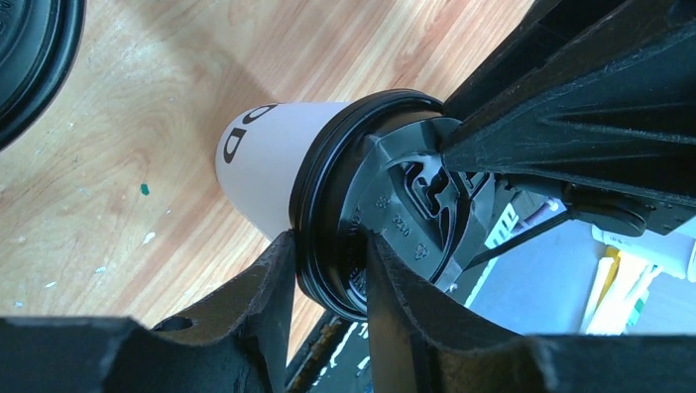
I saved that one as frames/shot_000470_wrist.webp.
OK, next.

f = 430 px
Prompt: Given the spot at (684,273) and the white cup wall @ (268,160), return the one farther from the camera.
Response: The spot at (684,273).

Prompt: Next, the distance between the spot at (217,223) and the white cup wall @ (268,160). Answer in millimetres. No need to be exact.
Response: 75 mm.

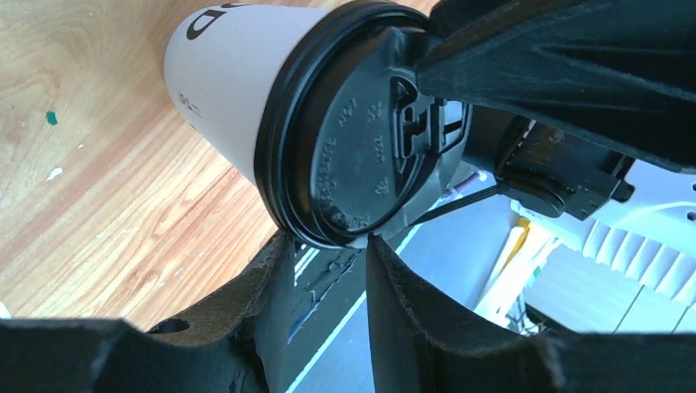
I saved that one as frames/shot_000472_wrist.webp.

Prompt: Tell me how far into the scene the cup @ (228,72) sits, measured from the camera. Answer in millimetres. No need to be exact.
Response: 147 mm.

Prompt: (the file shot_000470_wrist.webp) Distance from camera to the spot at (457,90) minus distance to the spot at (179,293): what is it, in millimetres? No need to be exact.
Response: -79 mm.

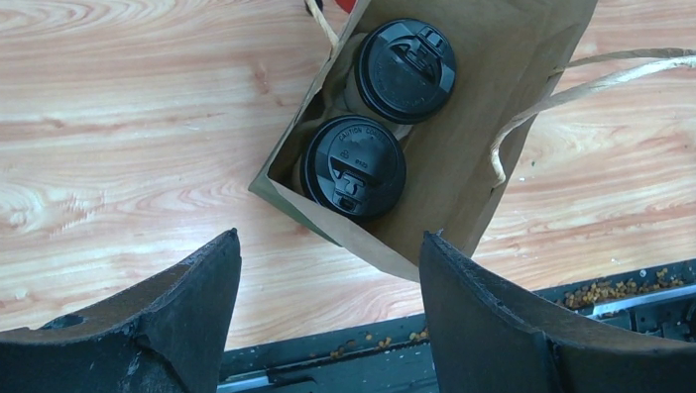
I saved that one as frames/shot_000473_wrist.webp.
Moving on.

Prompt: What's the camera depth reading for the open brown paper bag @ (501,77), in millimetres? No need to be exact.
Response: 308 mm.

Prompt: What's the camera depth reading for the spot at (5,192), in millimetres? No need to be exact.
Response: 407 mm.

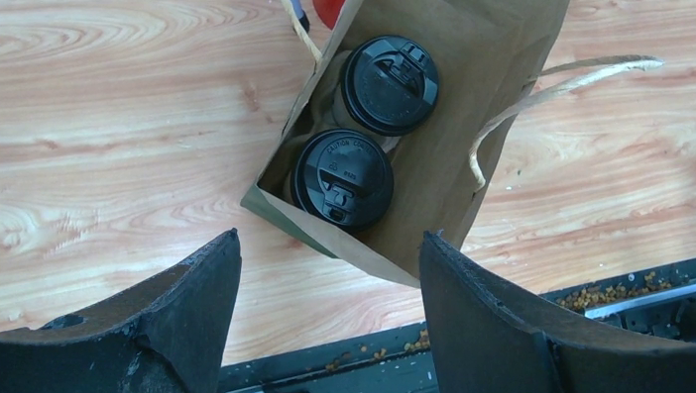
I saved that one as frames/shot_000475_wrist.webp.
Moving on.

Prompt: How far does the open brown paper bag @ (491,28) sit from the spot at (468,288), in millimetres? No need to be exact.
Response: 286 mm.

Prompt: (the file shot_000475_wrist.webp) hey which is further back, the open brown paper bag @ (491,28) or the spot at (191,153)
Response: The spot at (191,153).

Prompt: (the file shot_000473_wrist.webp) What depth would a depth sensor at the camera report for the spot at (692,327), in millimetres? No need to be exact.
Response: 568 mm.

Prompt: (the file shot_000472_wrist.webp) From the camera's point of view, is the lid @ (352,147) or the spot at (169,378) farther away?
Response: The lid @ (352,147).

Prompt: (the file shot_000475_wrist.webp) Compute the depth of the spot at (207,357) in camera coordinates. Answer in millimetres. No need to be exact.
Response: 107 mm.

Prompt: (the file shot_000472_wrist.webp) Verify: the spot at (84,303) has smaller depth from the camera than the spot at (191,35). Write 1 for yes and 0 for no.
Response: 0

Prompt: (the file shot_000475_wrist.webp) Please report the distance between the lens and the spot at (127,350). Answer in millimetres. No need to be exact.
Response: 64 mm.

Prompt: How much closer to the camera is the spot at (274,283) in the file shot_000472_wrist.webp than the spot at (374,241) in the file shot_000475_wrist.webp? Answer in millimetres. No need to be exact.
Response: 262 mm.

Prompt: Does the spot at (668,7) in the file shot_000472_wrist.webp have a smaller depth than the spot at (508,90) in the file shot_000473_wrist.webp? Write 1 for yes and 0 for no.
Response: 1

